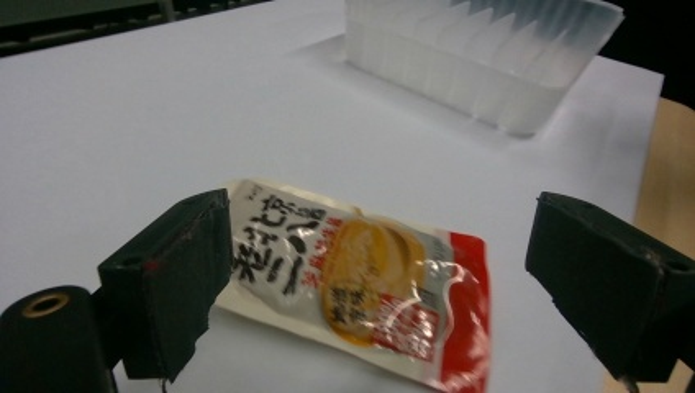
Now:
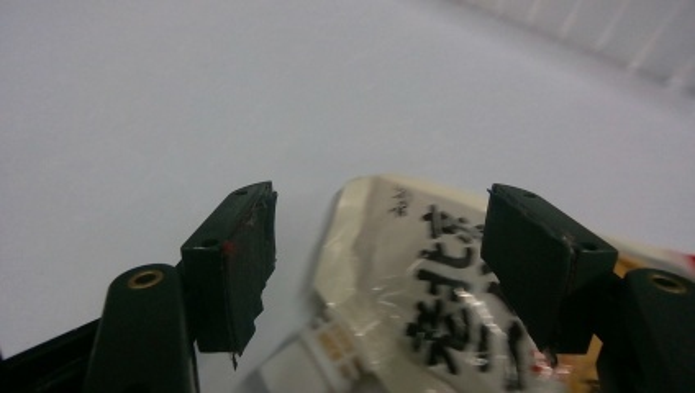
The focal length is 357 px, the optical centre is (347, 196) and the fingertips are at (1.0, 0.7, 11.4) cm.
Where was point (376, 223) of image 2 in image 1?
[232, 203]
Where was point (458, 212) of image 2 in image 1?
[290, 199]
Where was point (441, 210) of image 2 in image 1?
[277, 197]
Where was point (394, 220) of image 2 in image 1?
[245, 201]
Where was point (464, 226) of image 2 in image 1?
[290, 207]
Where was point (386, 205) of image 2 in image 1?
[244, 194]
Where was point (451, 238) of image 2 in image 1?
[276, 211]
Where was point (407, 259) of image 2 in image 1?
[242, 221]
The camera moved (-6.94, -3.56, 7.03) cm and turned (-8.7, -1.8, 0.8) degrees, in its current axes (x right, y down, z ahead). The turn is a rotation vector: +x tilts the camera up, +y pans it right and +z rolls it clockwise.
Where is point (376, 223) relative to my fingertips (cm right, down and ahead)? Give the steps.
Match in image 1: (232, 203)
Lens distortion: small
With the camera's turn undone = (232, 203) rotated by (8.7, 1.8, -0.8) degrees = (243, 150)
Shift in x = 243 - 376 = -133 px
Pixels from centre = 243 - 347 = -104 px
Depth = (focal length * move right - pixels from centre * move ahead) / shift = (357 * (-6.94) - (-104) * 7.03) / (-133) = (-2477.58 - (-731.12)) / (-133) = -1746.46 / (-133) = 13.1 cm
Right of the camera = (x - centre x) * depth / focal length = (376 - 347) * 13.1 / 357 = 1.1 cm
Down from the camera = (y - centre y) * depth / focal length = (223 - 196) * 13.1 / 357 = 1.0 cm
From the fingertips = (right, down, depth) - fingertips = (1.1, 1.0, 13.1) - (1.0, 0.7, 11.4) = (0.1, 0.3, 1.7) cm
Between the fingers? no
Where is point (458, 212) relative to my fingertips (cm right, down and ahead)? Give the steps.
Match in image 1: (290, 199)
Lens distortion: small
With the camera's turn undone = (290, 199) rotated by (8.7, 1.8, -0.8) degrees = (301, 145)
Shift in x = 301 - 458 = -157 px
Pixels from centre = 301 - 347 = -46 px
Depth = (focal length * move right - pixels from centre * move ahead) / shift = (357 * (-6.94) - (-46) * 7.03) / (-157) = (-2477.58 - (-323.38)) / (-157) = -2154.2 / (-157) = 13.7 cm
Right of the camera = (x - centre x) * depth / focal length = (458 - 347) * 13.7 / 357 = 4.3 cm
Down from the camera = (y - centre y) * depth / focal length = (212 - 196) * 13.7 / 357 = 0.6 cm
From the fingertips = (right, down, depth) - fingertips = (4.3, 0.6, 13.7) - (1.0, 0.7, 11.4) = (3.3, -0.1, 2.3) cm
Between the fingers? no
